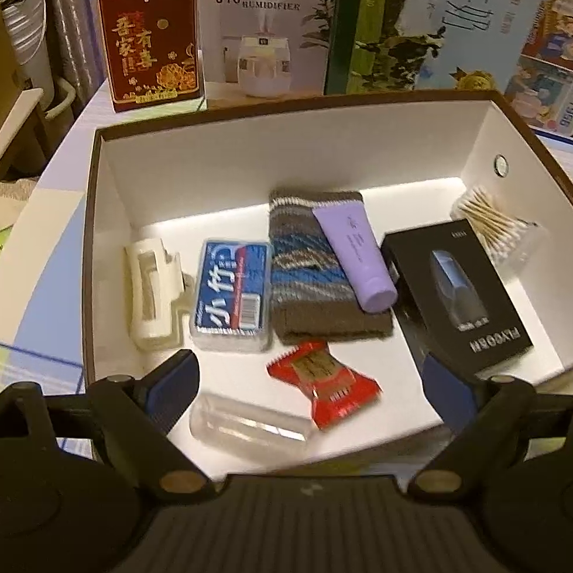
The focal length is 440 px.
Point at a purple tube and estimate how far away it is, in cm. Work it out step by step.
Location: (357, 251)
Opposite edges: (339, 263), (376, 244)
Apparent size = √((376 − 339)² + (263 − 244)²) = 42 px
True size ≈ 3.3 cm
Depth = focal length × true size / apparent size = 440 × 3.3 / 42 = 34.6 cm
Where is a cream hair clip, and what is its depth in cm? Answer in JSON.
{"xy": [153, 285], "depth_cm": 31.8}
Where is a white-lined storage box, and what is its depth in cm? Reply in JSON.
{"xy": [298, 160], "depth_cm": 36.7}
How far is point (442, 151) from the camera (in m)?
0.406
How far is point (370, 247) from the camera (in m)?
0.339
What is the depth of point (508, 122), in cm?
34.9
